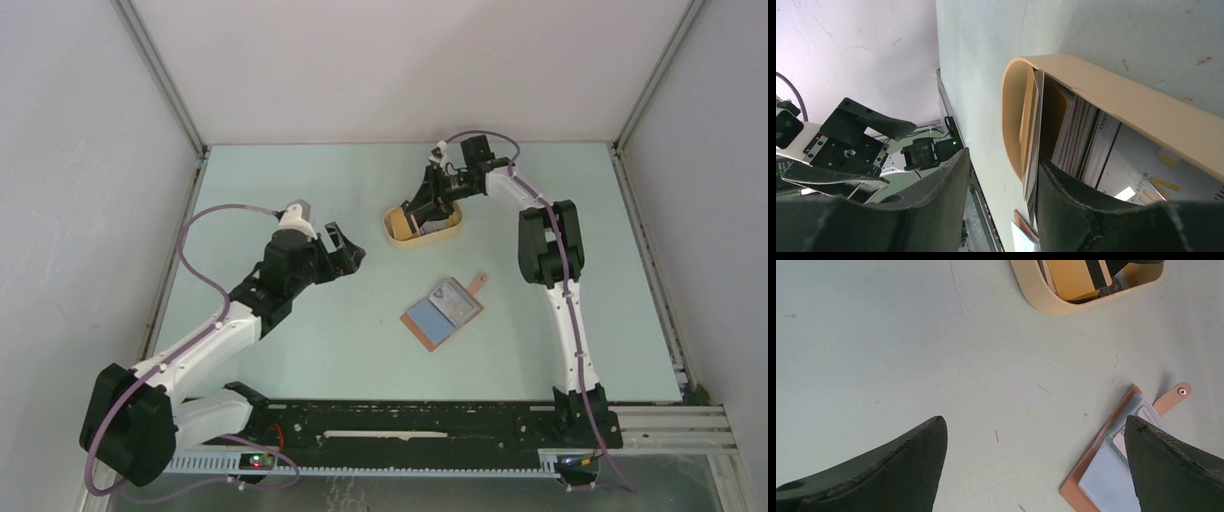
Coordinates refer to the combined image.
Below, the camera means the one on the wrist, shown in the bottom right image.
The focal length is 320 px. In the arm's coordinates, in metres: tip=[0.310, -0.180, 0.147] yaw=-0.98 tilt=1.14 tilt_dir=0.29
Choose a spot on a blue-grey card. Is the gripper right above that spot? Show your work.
Blue-grey card: pixel (1107, 483)
Where the gripper would land: (944, 430)
Error right in the picture ≈ 0.165 m
Error up in the picture ≈ -0.053 m
Picture right, in the arm's axes = (cos(yaw), sin(yaw)) = (cos(-0.98), sin(-0.98)) = (0.557, -0.830)
Picture up, in the arm's axes = (-sin(yaw), cos(yaw)) = (0.830, 0.557)
Move = error right × picture right + error up × picture up = 0.165 × (0.557, -0.830) + (-0.053) × (0.830, 0.557) = (0.048, -0.166) m
Goal = tip + move = (0.310, -0.180) + (0.048, -0.166) = (0.358, -0.346) m
Length of the move = √(0.048² + (-0.166)²) = 0.173 m
Lined up (within 0.02 m)? 0.173 ≥ 0.02, so no
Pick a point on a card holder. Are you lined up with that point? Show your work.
Card holder: pixel (1094, 501)
Where the gripper would land: (944, 430)
Error right in the picture ≈ 0.148 m
Error up in the picture ≈ -0.068 m
Picture right, in the arm's axes = (cos(yaw), sin(yaw)) = (cos(-0.98), sin(-0.98)) = (0.557, -0.830)
Picture up, in the arm's axes = (-sin(yaw), cos(yaw)) = (0.830, 0.557)
Move = error right × picture right + error up × picture up = 0.148 × (0.557, -0.830) + (-0.068) × (0.830, 0.557) = (0.026, -0.161) m
Goal = tip + move = (0.310, -0.180) + (0.026, -0.161) = (0.336, -0.341) m
Length of the move = √(0.026² + (-0.161)²) = 0.163 m
Lined up (within 0.02 m)? 0.163 ≥ 0.02, so no
